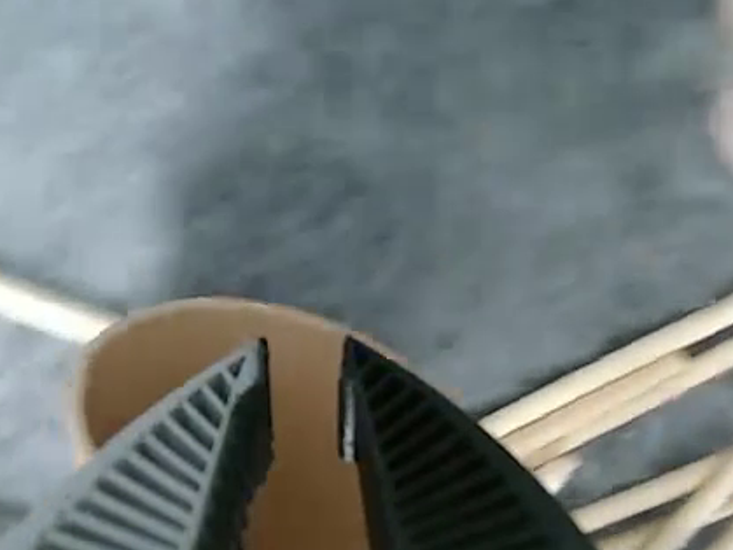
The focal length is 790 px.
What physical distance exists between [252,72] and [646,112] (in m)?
0.074

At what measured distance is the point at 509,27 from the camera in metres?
0.145

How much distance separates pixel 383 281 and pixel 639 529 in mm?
88

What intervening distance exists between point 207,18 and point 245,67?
0.011 metres

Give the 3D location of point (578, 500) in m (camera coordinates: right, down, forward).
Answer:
(0.050, 0.053, 0.186)

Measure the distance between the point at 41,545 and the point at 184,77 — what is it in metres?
0.090

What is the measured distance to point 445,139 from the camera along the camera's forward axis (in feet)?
0.503

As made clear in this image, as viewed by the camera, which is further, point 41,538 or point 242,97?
point 242,97

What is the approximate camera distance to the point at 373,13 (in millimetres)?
144

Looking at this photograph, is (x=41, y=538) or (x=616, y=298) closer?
(x=41, y=538)

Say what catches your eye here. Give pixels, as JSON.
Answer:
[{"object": "tipped cup", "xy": [133, 382]}]

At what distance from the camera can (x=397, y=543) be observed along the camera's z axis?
0.090 m

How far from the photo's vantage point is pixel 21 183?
15.7cm

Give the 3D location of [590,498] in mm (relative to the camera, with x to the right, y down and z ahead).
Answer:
(52, 52, 186)

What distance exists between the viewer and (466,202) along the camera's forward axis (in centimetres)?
15.8

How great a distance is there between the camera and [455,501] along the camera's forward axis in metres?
0.095

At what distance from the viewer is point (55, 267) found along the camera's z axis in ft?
0.539
